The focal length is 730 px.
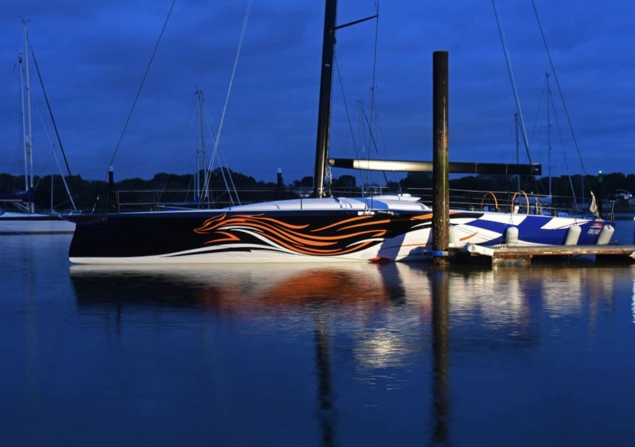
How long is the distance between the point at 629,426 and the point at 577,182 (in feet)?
242

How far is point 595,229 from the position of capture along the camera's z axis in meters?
18.7

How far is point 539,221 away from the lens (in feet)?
60.0

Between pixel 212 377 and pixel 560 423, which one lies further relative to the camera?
pixel 212 377

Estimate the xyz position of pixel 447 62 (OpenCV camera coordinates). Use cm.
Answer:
(292, -361, 1641)

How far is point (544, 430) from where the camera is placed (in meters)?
4.76

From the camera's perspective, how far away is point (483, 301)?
10.5 m

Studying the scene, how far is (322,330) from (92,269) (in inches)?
366

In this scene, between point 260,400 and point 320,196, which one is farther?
point 320,196

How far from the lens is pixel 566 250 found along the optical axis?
16594mm

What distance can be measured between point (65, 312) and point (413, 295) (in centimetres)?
508

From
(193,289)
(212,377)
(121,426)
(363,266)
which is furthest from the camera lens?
(363,266)

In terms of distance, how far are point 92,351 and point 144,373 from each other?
3.87 ft

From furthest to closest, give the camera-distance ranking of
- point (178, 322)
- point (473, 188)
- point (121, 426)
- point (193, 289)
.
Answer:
point (473, 188) > point (193, 289) > point (178, 322) > point (121, 426)

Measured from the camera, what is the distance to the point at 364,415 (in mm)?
5051

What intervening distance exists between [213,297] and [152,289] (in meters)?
1.58

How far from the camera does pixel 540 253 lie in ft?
54.1

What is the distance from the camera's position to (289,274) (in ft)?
47.5

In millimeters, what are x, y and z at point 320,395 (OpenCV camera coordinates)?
(21, 1314, 5578)

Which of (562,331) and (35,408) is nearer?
(35,408)

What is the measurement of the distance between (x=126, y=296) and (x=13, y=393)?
18.2 feet

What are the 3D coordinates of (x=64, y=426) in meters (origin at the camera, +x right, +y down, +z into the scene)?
(-1.69, 1.35, 4.86)

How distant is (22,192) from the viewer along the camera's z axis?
1500 inches
